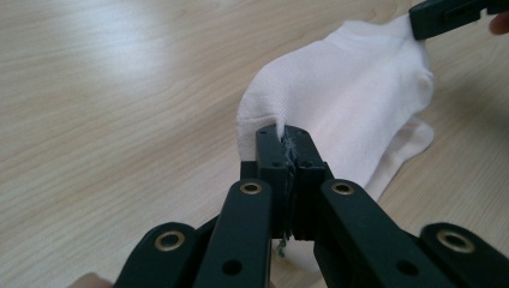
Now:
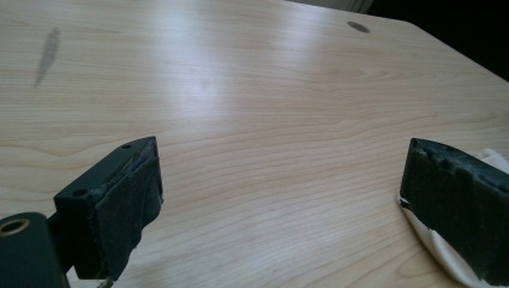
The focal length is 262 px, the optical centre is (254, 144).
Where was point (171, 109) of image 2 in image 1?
out of view
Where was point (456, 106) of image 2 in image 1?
[333, 14]
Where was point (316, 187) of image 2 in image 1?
[123, 187]
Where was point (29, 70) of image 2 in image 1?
out of view
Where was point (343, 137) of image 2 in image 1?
[173, 105]
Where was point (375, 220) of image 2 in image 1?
[194, 202]
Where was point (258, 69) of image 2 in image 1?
[67, 44]
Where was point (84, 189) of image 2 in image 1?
on the gripper
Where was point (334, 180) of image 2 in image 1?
[149, 169]
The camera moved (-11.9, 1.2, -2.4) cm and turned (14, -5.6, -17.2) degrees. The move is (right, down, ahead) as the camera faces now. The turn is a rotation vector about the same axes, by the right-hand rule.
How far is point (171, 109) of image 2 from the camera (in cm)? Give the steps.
Match in image 1: out of view, so can't triangulate
Depth by eye ≈ 19.8 cm
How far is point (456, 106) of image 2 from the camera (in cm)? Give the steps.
Match in image 1: (333, 14)
Lens distortion: small
With the camera's turn undone = (333, 14) rotated by (-14, 5.6, 17.2) degrees = (379, 113)
Parallax in x = 379 - 456 = -77 px
Pixels from centre = 379 - 254 = 125 px
Depth = (focal length · move right - pixels from centre · move ahead) / parallax = (262 · (-11.9) - 125 · (-2.4)) / (-77) = (-3117.8 - (-300)) / (-77) = -2817.8 / (-77) = 36.6 cm
